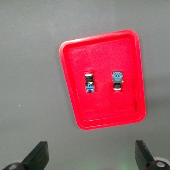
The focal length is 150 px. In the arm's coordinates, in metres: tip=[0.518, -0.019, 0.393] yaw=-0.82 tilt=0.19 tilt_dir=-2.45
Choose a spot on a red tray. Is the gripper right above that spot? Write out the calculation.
Red tray: at (105, 111)
Going straight down, the gripper lands at: (100, 81)
Gap right in the image ≈ 0.017 m
Gap up in the image ≈ -0.121 m
Image right, in the arm's axes = (cos(yaw), sin(yaw)) = (cos(-0.82), sin(-0.82)) = (0.682, -0.731)
Image up, in the arm's axes = (-sin(yaw), cos(yaw)) = (0.731, 0.682)
Move = gap right · image right + gap up · image up = 0.017 · (0.682, -0.731) + (-0.121) · (0.731, 0.682) = (-0.077, -0.095) m
New position = tip + move = (0.518, -0.019) + (-0.077, -0.095) = (0.441, -0.114) m
Length of the move = √((-0.077)² + (-0.095)²) = 0.122 m
Lined up (within 0.02 m)? 0.122 ≥ 0.02, so no
